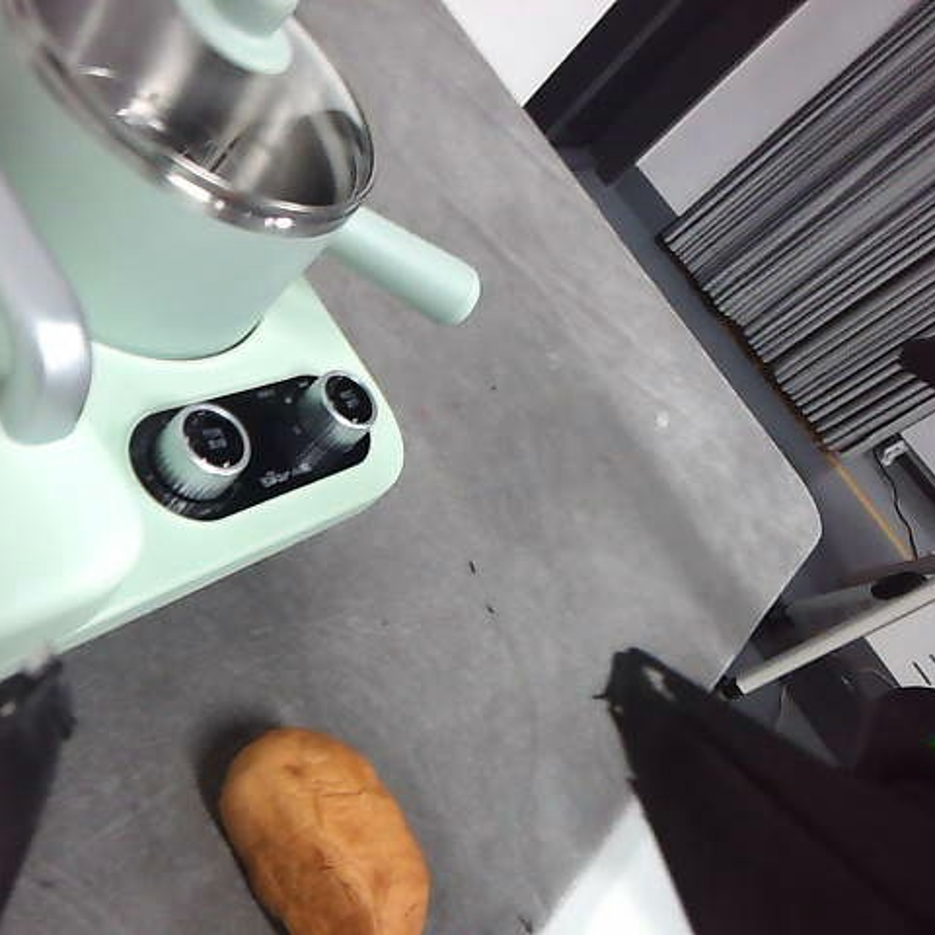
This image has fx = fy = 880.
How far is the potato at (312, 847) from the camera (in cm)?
32.5
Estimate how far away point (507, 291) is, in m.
0.716
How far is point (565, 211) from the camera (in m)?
0.877
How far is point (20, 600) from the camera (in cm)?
24.7
